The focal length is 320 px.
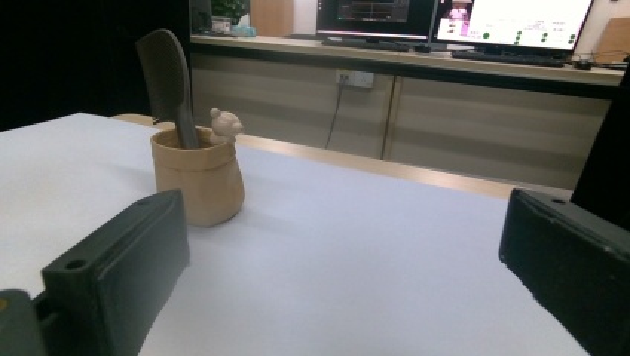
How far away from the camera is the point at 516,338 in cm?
21.5

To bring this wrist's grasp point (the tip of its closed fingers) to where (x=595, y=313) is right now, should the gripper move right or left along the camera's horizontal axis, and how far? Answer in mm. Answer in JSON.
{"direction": "right", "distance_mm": 47}

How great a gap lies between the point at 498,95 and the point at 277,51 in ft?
2.973

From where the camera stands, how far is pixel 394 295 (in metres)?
0.244

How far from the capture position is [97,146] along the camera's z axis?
471 millimetres

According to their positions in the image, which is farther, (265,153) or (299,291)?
(265,153)

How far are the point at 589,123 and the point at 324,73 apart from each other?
108.3cm

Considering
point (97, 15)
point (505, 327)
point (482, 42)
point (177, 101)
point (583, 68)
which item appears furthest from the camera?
point (482, 42)

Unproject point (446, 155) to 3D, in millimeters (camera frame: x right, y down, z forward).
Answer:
(610, -104, 1488)

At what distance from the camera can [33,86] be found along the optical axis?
102.2cm

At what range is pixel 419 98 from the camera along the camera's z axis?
1.430m

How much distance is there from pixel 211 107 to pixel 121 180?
59.80 inches

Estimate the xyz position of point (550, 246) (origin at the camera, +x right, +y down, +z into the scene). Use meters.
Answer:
(0.054, 0.016, 0.074)

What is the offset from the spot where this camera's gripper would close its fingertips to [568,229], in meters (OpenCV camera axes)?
(0.046, 0.005, -0.043)

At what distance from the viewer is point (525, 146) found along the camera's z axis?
1.347 meters

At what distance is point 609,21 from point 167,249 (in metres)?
1.923

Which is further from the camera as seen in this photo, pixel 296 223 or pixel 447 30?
pixel 447 30

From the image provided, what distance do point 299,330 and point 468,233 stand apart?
0.200 m

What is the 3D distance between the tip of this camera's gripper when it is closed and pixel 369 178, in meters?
0.315

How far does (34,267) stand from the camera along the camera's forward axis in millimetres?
250

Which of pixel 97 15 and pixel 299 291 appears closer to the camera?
pixel 299 291

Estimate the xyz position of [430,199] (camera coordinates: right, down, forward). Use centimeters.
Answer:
(13.6, 2.6, 37.9)

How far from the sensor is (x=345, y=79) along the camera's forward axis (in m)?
1.477

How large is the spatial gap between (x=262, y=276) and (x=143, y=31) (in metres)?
1.277

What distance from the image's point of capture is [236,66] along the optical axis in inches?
65.22

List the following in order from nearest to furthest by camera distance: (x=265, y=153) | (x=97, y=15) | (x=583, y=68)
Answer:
(x=265, y=153), (x=97, y=15), (x=583, y=68)

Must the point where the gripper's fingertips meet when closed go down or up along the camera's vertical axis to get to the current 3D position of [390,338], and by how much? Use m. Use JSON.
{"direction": "down", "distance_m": 0.100}
